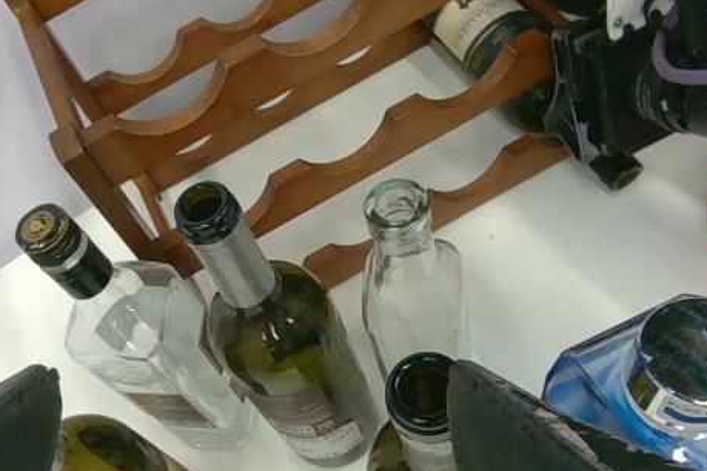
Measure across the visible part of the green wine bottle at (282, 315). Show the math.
Physical span ≈ 7.0 cm
Edges: (221, 363), (321, 285)
Apparent span = sqrt((321 - 221)^2 + (363 - 285)^2) = 127 px
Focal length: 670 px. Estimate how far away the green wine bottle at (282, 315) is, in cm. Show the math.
Distance from the camera = focal length * physical span / apparent span = 670 * 7.0 / 127 = 36.9 cm
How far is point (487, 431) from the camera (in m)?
0.122
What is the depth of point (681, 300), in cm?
19.2
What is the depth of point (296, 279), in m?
0.359
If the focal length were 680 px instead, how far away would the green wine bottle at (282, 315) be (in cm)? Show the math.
Distance from the camera = focal length * physical span / apparent span = 680 * 7.0 / 127 = 37.5 cm
